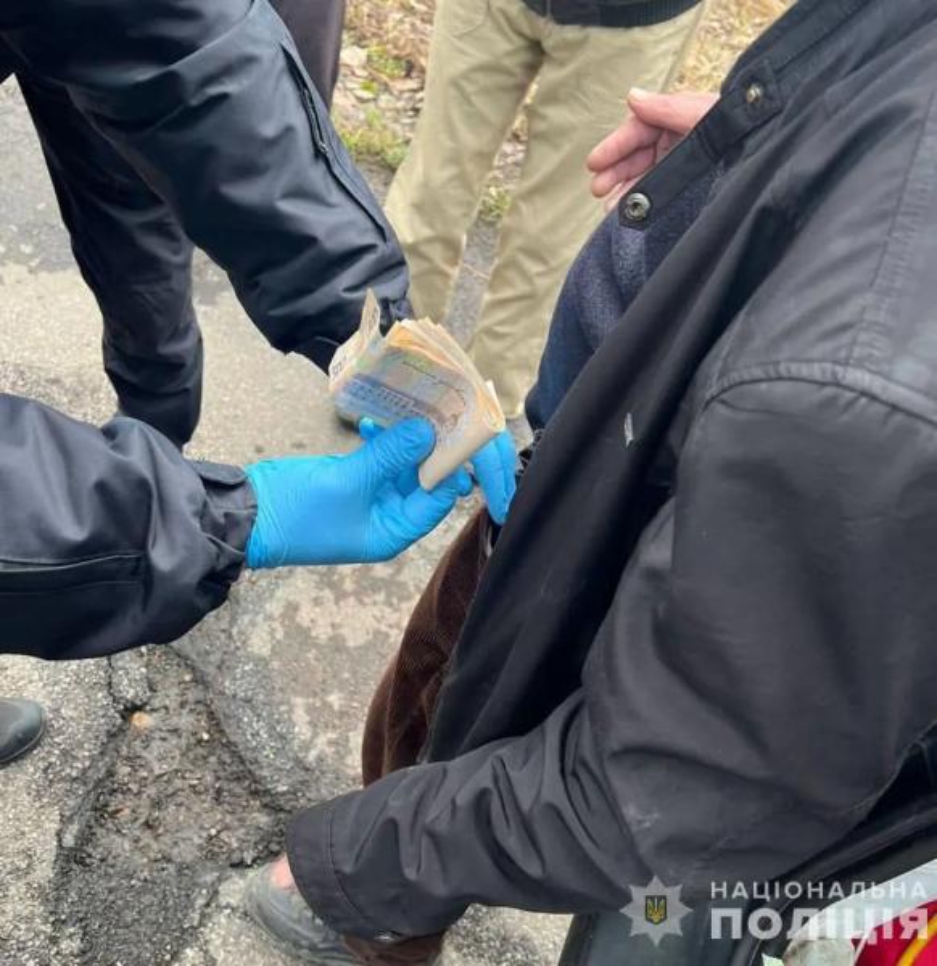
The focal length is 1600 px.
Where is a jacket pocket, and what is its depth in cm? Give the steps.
Location: (334, 145)
Opposite edges: (282, 45), (385, 240)
Size in pixels = √((385 − 282)² + (240 − 45)²) = 221 px
Real size ≈ 20.5 cm
Depth = focal length × real size ÷ size in pixels = 1600 × 20.5 ÷ 221 = 148.4 cm
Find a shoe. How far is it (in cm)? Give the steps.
Location: (319, 936)
Opposite edges: (245, 900), (443, 965)
Size in pixels = √((443 − 245)² + (965 − 900)²) = 208 px
Real size ≈ 21.3 cm
Depth = focal length × real size ÷ size in pixels = 1600 × 21.3 ÷ 208 = 163.8 cm
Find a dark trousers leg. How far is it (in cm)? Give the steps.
Location: (126, 266)
Opposite edges: (52, 86), (190, 437)
Size in pixels = √((190 − 52)² + (437 − 86)²) = 377 px
Real size ≈ 43.1 cm
Depth = focal length × real size ÷ size in pixels = 1600 × 43.1 ÷ 377 = 182.9 cm
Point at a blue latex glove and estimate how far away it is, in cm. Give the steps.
Location: (348, 501)
Opposite edges: (251, 532), (464, 470)
Size in pixels = √((464 − 251)² + (532 − 470)²) = 222 px
Real size ≈ 20.4 cm
Depth = focal length × real size ÷ size in pixels = 1600 × 20.4 ÷ 222 = 147.0 cm
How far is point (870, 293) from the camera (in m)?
0.95
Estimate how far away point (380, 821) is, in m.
1.27
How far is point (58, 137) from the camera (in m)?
1.70
